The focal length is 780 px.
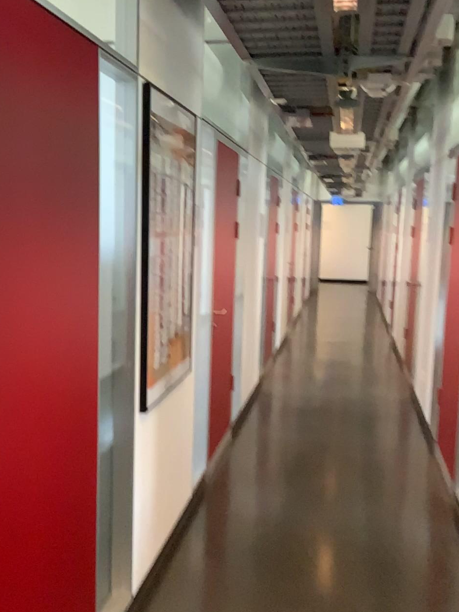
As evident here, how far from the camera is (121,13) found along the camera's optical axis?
2.80m

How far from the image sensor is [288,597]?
3.33 m

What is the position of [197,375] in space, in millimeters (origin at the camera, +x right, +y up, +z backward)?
(-186, -407, -4558)

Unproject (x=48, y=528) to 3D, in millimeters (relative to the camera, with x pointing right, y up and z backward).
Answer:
(-535, -656, -2267)

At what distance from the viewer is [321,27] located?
2.82 m

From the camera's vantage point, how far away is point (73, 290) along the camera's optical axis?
2.38 m

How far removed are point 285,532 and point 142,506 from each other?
1005 mm

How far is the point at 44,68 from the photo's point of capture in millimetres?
2061

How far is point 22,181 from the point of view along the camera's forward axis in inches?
76.4

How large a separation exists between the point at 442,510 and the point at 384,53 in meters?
2.51

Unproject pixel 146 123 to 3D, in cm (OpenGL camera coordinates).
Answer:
(-33, 73, -312)

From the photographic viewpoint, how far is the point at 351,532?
4.06 metres

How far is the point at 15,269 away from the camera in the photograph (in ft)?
6.30

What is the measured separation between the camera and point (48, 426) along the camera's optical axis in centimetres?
222
